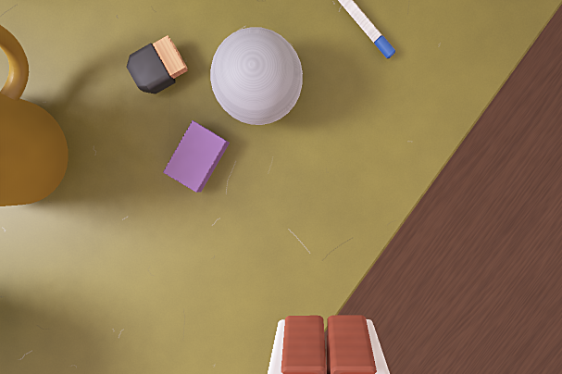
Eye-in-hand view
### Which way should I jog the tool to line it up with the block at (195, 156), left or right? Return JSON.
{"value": "left"}

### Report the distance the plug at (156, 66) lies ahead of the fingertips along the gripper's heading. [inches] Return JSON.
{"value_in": 8.0}

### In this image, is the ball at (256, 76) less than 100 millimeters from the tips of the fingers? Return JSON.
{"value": false}

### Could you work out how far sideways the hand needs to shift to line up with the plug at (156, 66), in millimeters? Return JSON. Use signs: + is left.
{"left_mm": 103}

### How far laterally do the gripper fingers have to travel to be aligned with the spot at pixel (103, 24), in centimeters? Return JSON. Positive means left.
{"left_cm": 14.4}

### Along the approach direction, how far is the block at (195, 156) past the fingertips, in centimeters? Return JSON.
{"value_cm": 18.6}

